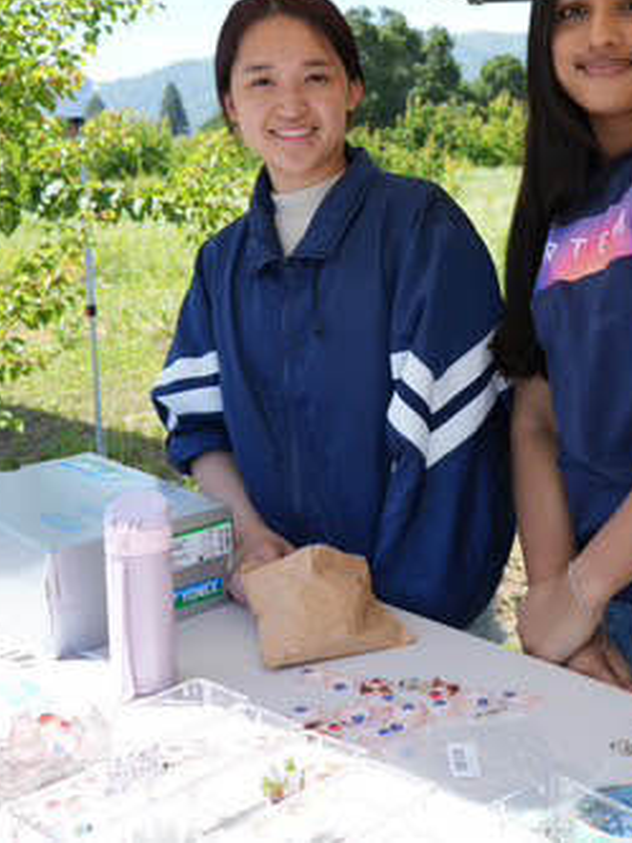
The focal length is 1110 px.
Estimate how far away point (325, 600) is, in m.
1.354
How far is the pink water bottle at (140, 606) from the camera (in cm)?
123.9
